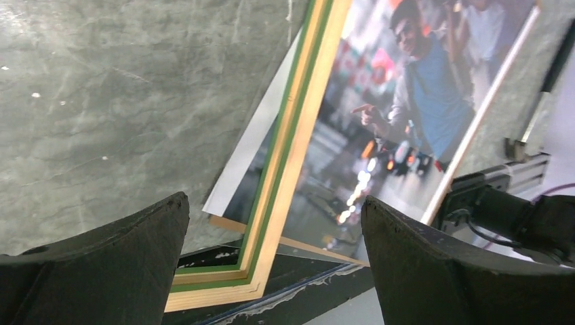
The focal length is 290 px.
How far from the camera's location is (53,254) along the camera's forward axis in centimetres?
7.1

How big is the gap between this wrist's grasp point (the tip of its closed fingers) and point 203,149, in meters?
0.079

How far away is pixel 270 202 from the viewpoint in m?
0.221

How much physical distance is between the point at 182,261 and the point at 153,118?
0.110 metres

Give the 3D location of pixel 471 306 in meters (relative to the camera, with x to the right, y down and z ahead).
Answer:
(0.039, 0.030, 0.061)

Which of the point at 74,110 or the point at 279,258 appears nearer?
the point at 74,110

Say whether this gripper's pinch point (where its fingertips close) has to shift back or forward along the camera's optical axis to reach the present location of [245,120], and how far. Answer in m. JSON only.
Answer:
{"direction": "forward", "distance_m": 0.062}

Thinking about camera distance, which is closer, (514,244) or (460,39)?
(460,39)

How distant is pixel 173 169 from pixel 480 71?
1.218 feet

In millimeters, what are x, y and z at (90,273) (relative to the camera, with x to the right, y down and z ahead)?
(-50, 28, 74)

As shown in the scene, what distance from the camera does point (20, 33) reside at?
0.448 ft

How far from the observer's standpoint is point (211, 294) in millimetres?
211

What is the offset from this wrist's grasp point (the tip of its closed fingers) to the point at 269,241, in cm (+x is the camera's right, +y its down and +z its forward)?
(-0.7, 4.2, 7.6)

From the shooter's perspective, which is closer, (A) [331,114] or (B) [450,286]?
(B) [450,286]

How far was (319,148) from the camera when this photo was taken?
25.1 cm

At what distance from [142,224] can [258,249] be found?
13.7cm

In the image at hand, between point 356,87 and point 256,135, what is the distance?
0.332ft

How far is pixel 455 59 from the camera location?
0.321 metres

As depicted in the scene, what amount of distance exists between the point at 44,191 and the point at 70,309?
126 mm

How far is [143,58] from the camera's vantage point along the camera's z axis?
166mm

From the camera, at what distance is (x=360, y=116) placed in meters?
0.267

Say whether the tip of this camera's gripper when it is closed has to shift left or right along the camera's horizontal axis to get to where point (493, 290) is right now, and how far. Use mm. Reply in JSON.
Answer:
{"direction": "right", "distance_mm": 45}

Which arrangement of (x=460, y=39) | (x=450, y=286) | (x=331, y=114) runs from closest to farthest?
1. (x=450, y=286)
2. (x=331, y=114)
3. (x=460, y=39)

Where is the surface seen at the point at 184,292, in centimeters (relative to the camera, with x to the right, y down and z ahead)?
(-7.0, 8.7, 19.8)

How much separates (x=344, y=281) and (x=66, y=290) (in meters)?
0.308

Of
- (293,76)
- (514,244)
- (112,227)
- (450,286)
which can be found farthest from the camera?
(514,244)

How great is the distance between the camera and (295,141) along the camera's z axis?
212 mm
